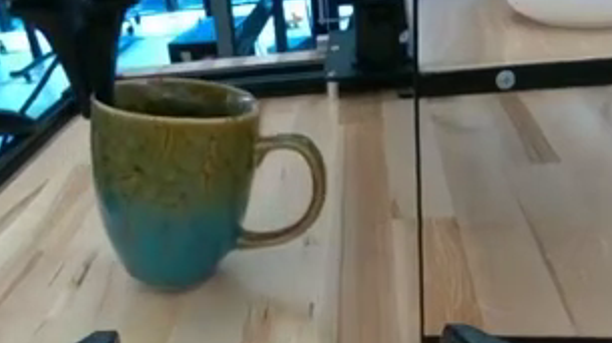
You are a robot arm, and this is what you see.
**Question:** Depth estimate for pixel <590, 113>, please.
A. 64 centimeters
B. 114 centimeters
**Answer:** A.

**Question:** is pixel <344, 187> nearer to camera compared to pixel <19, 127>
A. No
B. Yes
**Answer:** B.

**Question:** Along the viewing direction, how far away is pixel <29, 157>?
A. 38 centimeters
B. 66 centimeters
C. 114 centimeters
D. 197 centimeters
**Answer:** B.

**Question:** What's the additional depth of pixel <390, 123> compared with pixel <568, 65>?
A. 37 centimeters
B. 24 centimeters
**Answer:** A.

